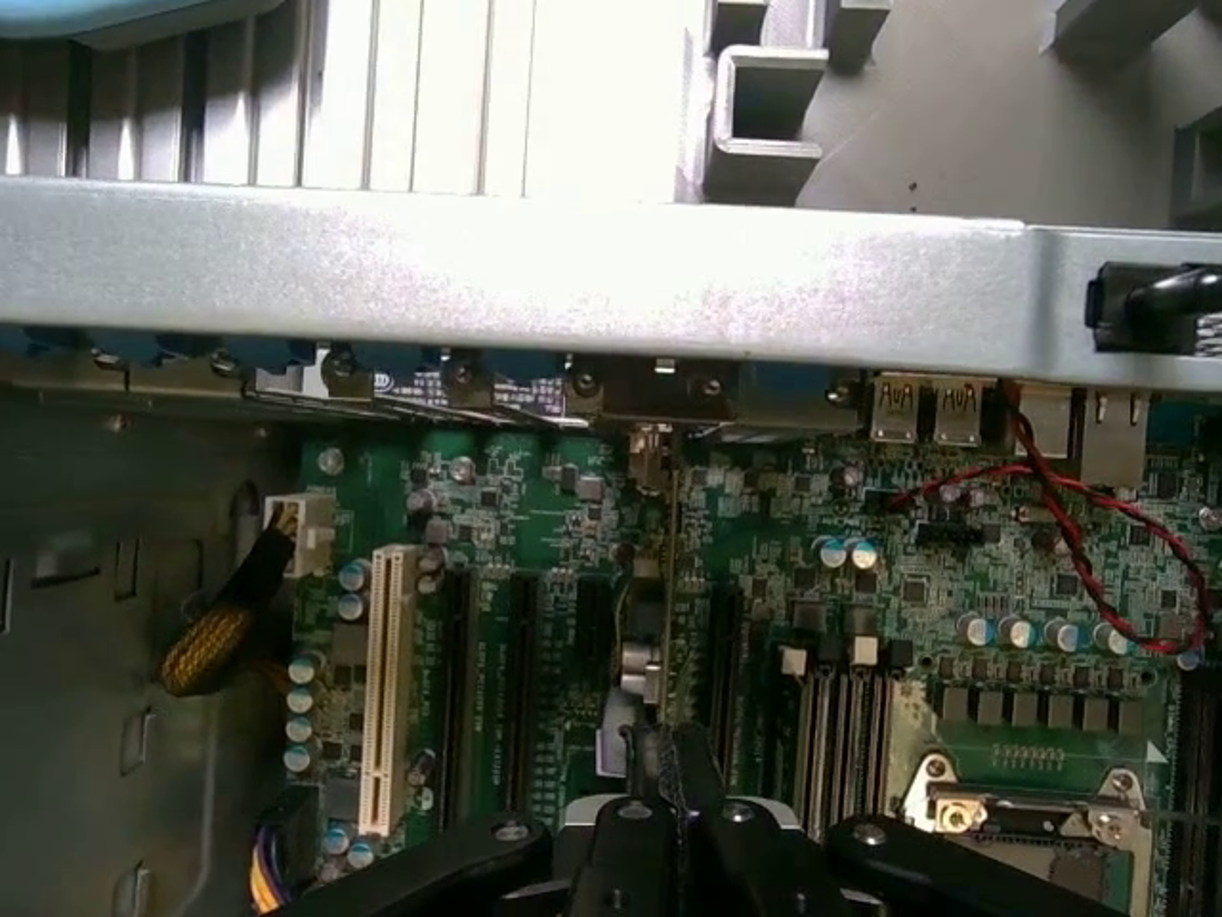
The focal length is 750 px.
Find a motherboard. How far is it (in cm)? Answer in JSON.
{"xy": [527, 593], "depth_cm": 22.9}
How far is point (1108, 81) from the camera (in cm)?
23.9
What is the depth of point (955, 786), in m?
0.229
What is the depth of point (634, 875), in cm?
8.8
